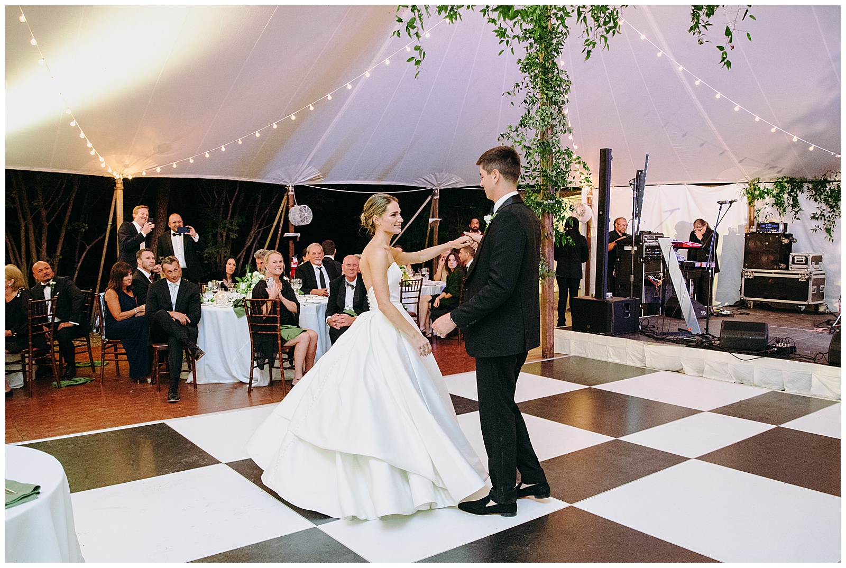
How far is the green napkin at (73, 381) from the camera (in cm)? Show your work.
Opposite edges: (52, 385), (94, 378)
Actual size ~ 36.3 cm
Apparent size = sqrt((94 - 52)**2 + (385 - 378)**2) = 43 px
Focal length ~ 690 px
Distance from the camera = focal length * actual size / apparent size = 690 * 36.3 / 43 = 582.5 cm
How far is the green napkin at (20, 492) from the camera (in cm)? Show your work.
Opposite edges: (5, 492), (39, 492)
Actual size ~ 8.3 cm
Apparent size = 39 - 5 = 34 px
Distance from the camera = focal length * actual size / apparent size = 690 * 8.3 / 34 = 168.4 cm
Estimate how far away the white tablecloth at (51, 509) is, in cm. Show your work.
Opposite edges: (41, 451), (41, 562)
Actual size ~ 28.0 cm
Apparent size = 562 - 451 = 111 px
Distance from the camera = focal length * actual size / apparent size = 690 * 28.0 / 111 = 174.1 cm
